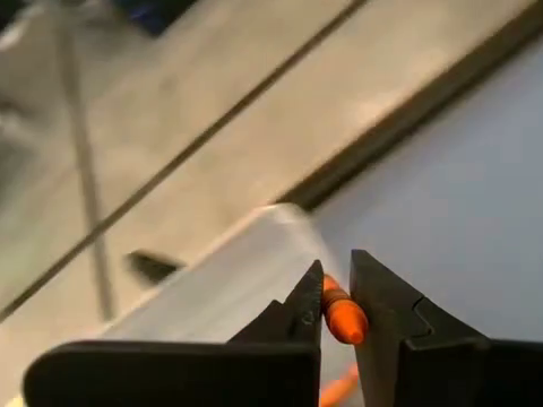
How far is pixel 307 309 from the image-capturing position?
69 mm

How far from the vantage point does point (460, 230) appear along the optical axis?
0.218 meters

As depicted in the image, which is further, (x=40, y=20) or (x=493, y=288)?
(x=40, y=20)

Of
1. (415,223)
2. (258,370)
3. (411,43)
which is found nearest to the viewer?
(258,370)

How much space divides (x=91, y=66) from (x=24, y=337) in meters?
1.941

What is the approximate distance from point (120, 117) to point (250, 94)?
97.9cm

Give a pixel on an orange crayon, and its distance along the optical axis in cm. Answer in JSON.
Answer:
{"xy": [342, 320], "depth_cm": 7.8}

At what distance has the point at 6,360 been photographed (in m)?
1.877

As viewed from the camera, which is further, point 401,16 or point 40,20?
point 40,20

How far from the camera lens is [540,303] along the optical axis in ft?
0.602

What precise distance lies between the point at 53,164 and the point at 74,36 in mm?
1362

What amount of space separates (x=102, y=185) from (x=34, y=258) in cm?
57.9

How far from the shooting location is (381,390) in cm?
6.8

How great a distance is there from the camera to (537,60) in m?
0.233

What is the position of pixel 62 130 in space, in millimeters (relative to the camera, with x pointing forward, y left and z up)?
(2606, 1450, 508)

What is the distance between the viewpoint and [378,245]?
241 mm

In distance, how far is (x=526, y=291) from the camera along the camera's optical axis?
7.42 inches

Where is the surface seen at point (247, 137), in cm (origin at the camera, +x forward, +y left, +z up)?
(160.1, 10.3, 28.7)
